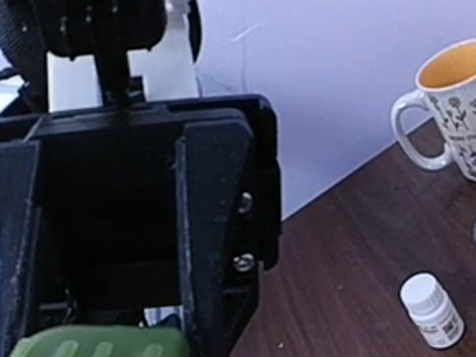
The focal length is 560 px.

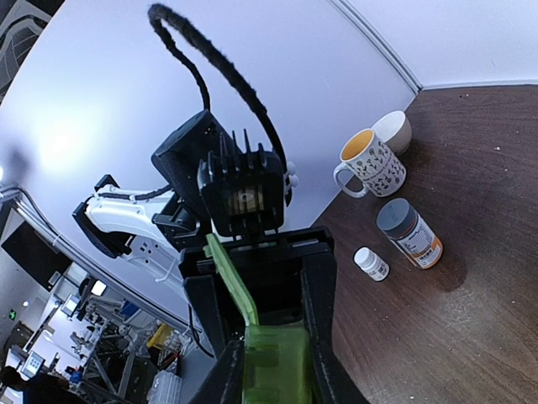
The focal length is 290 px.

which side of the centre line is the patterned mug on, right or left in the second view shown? right
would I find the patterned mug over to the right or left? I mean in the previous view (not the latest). right
